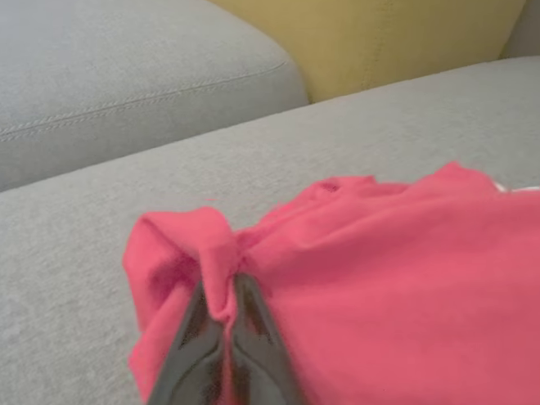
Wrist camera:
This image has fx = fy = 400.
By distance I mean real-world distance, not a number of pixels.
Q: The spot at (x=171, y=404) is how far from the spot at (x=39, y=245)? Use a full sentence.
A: Measured point to point, the spot at (x=39, y=245) and the spot at (x=171, y=404) are 15.6 cm apart.
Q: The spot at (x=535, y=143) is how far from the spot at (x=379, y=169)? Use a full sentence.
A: Measured point to point, the spot at (x=379, y=169) and the spot at (x=535, y=143) are 12.7 cm apart.
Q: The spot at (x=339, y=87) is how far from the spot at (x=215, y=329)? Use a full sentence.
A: Measured point to point, the spot at (x=215, y=329) and the spot at (x=339, y=87) are 51.5 cm apart.
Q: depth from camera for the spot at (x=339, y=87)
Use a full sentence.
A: The distance from the camera to the spot at (x=339, y=87) is 55.6 cm.
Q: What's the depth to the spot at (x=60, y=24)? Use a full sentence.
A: From where the picture was taken, the spot at (x=60, y=24) is about 46.6 cm away.
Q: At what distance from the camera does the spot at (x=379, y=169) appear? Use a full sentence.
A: The estimated depth of the spot at (x=379, y=169) from the camera is 25.2 cm.
